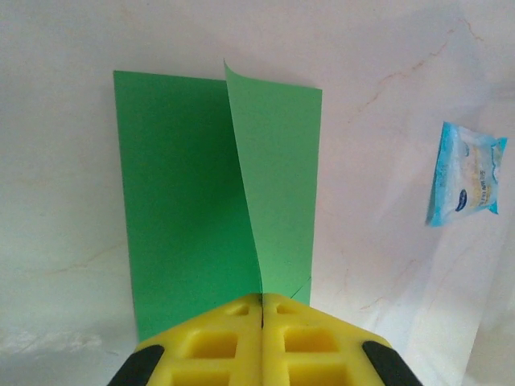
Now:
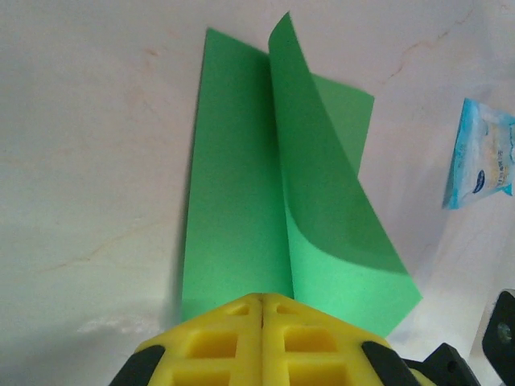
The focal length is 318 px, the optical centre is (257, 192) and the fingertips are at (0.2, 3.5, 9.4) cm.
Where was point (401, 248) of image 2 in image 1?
[382, 264]
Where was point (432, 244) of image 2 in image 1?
[416, 261]
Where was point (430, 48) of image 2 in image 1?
[405, 77]
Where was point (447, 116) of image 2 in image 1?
[427, 138]
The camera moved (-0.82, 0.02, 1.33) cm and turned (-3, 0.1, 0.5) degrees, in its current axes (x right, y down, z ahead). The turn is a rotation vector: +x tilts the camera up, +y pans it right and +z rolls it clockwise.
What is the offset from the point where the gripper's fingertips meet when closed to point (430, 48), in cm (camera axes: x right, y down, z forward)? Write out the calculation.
Match in image 1: (405, 77)
Lens distortion: small
Corrected for the turn = (405, 77) rotated by (3, -0.1, -0.5) degrees = (406, 57)
Parallax in x = 406 - 430 = -24 px
Pixels from centre = 406 - 257 = 149 px
Depth = (focal length · move right - pixels from centre · move ahead) / parallax = (318 · (-0.82) - 149 · 1.33) / (-24) = (-260.76 - 198.17) / (-24) = -458.93 / (-24) = 19.1 cm
Right of the camera ≈ 10.5 cm
Down from the camera ≈ -8.8 cm
From the fingertips = (right, down, depth) - fingertips = (10.5, -8.8, 19.1) - (0.2, 3.5, 9.4) = (10.3, -12.3, 9.7) cm
Between the fingers? no
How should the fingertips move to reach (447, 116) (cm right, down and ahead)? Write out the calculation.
Match in image 1: (427, 138)
Lens distortion: small, but the parallax is too slight for a reliable depth
Estimated depth ≈ 23.8 cm
Right of the camera ≈ 14.4 cm
Down from the camera ≈ -5.8 cm
From the fingertips = (right, down, depth) - fingertips = (14.4, -5.8, 23.8) - (0.2, 3.5, 9.4) = (14.2, -9.3, 14.4) cm
Between the fingers? no
